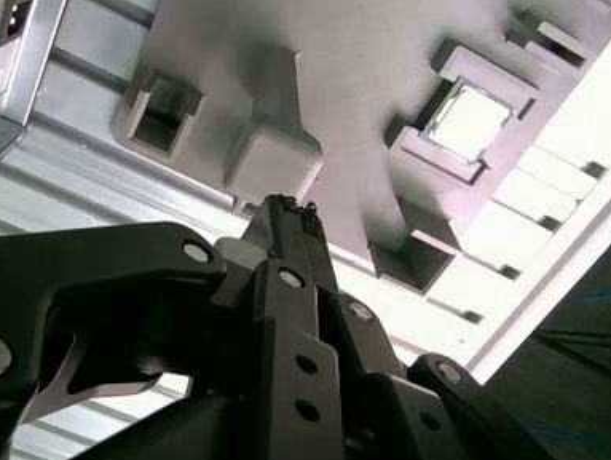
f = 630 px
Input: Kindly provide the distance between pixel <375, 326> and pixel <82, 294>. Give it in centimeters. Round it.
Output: 6cm.
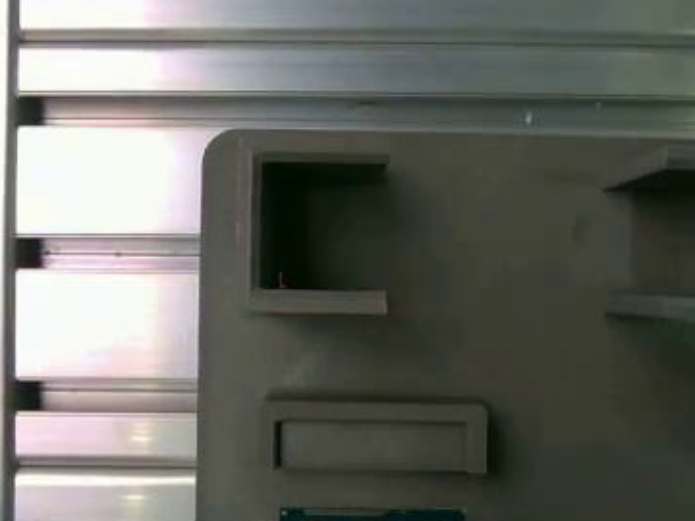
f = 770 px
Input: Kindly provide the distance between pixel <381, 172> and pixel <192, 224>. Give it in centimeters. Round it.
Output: 6cm.
